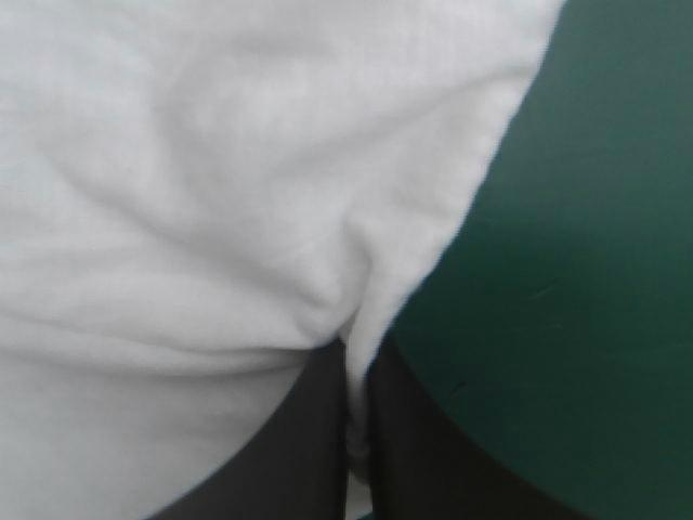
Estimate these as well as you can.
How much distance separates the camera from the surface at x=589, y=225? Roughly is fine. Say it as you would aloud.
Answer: one hundred seven millimetres
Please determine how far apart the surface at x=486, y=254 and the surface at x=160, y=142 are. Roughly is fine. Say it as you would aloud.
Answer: sixty-eight millimetres
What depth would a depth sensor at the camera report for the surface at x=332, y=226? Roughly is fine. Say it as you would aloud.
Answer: one hundred seven millimetres
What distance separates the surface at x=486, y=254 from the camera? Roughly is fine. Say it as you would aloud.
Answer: one hundred nine millimetres
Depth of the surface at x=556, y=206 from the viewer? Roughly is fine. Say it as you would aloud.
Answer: one hundred five millimetres
